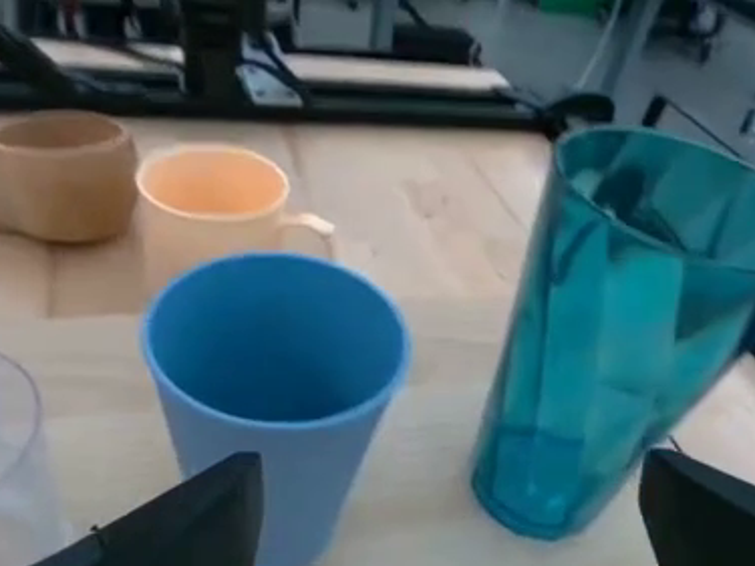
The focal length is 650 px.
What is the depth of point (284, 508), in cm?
21.2
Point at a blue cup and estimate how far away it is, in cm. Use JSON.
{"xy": [274, 333], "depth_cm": 24.7}
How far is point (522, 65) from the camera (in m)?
3.136
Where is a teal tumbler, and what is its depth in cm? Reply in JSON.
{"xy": [699, 289], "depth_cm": 18.0}
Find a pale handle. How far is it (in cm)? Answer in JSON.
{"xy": [307, 220], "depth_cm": 38.4}
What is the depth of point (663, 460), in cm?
9.9
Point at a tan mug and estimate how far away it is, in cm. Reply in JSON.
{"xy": [37, 182], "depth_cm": 41.2}
